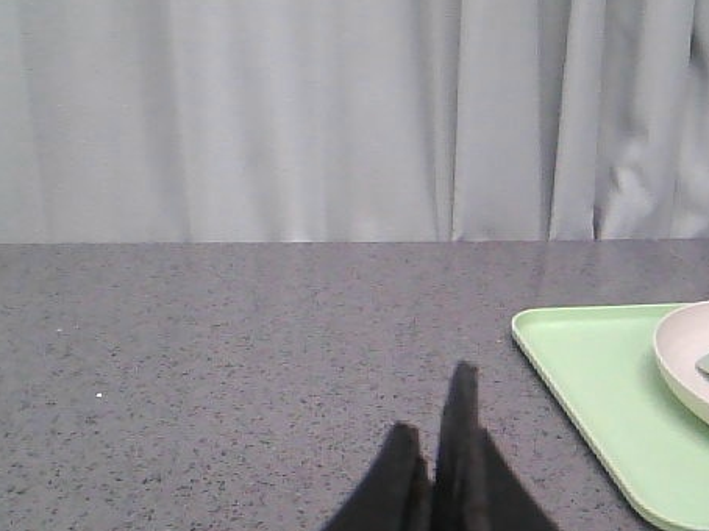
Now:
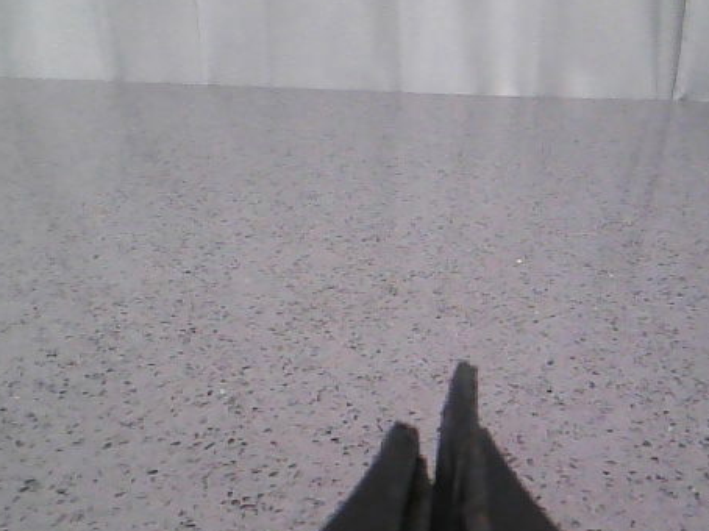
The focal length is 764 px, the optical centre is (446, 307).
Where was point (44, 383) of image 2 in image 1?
out of view
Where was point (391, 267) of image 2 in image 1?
[169, 517]
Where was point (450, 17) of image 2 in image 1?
[236, 170]
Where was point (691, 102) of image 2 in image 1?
[466, 243]
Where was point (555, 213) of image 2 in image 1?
[333, 415]
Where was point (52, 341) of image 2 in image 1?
out of view
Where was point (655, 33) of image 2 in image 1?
[430, 183]
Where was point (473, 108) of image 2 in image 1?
[264, 259]
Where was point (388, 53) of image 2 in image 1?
[174, 203]
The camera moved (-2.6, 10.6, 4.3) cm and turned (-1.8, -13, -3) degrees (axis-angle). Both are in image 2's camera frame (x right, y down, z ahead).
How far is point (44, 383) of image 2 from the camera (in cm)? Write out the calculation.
Same point in image 1: out of view, so can't triangulate
Estimated depth ≈ 26.8 cm
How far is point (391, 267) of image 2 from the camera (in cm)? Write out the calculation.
Same point in image 1: (169, 517)
Lens distortion: small
With the camera's turn undone = (169, 517) rotated by (1.8, 13, 3) degrees = (345, 471)
Shift in y = 471 - 267 = 204 px
Pixels from centre = 471 - 307 = 164 px
Depth = (focal length * move down - pixels from centre * move ahead) / shift = (764 * 10.6 - 164 * 4.3) / 204 = (8098.4 - 705.2) / 204 = 7393.2 / 204 = 36.2 cm
